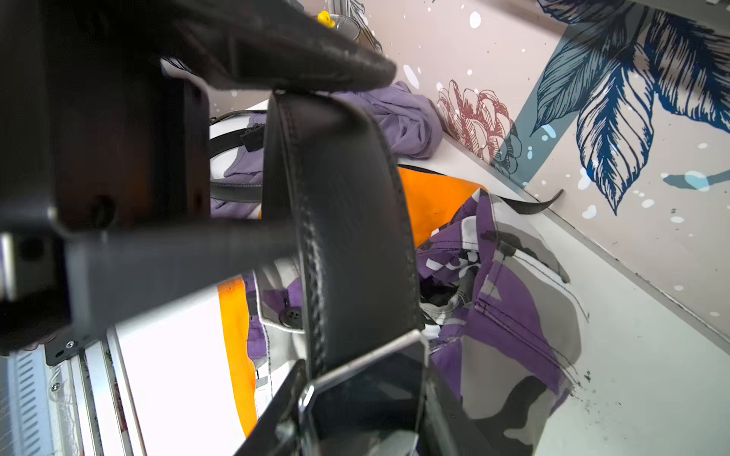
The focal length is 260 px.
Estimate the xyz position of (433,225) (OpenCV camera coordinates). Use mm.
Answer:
(112, 0, 408)

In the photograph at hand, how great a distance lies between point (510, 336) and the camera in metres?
0.197

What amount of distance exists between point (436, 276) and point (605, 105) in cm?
36.1

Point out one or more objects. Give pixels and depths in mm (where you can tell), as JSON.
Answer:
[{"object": "shiny buckle", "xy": [367, 390]}, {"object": "black belt", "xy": [346, 221], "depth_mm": 71}]

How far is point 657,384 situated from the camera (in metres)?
0.354

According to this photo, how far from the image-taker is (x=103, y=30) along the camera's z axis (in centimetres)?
6.2

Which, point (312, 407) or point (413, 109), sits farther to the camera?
point (413, 109)

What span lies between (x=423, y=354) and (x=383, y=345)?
14mm

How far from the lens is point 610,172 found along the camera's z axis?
424 millimetres

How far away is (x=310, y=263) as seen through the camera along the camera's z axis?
2.62 inches

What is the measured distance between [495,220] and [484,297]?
82mm

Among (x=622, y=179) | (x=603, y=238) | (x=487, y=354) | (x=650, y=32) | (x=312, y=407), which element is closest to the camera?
(x=312, y=407)

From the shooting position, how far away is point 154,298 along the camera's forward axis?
0.062 meters

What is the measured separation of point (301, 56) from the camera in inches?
2.89

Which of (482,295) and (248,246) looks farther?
(482,295)

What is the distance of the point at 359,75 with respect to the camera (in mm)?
82

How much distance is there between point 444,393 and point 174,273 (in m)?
0.080

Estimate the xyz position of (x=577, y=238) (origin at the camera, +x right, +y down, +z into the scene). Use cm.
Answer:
(40.4, 2.4, 48.1)
